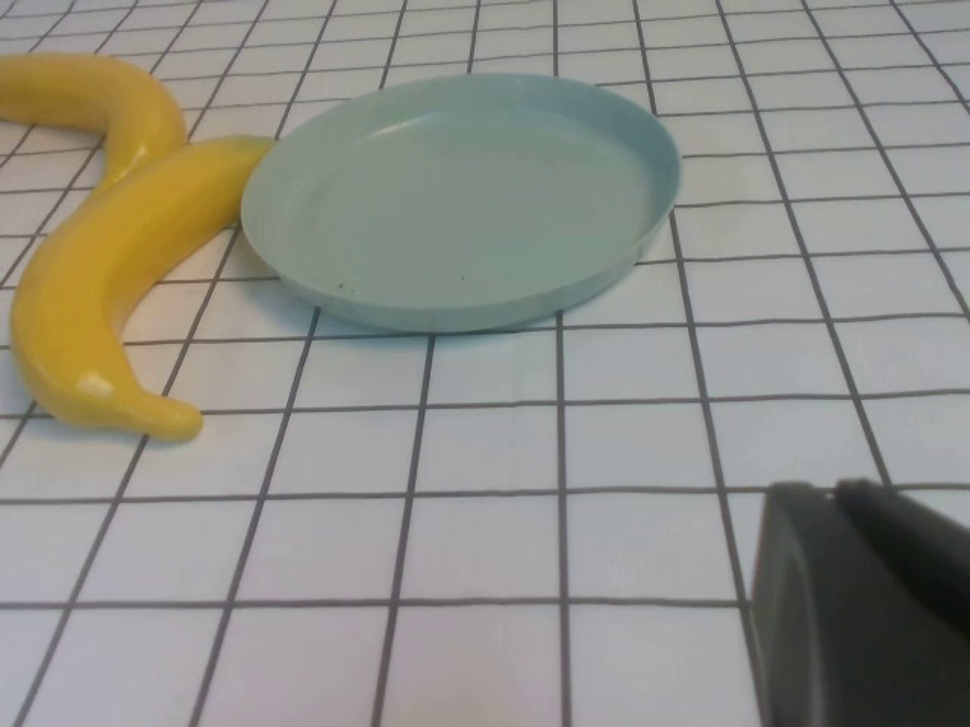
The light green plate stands 2 cm high.
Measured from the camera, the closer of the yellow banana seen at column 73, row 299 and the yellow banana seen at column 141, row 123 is the yellow banana seen at column 73, row 299.
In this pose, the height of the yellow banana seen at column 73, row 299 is 4 cm.
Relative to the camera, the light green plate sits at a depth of 41 cm.
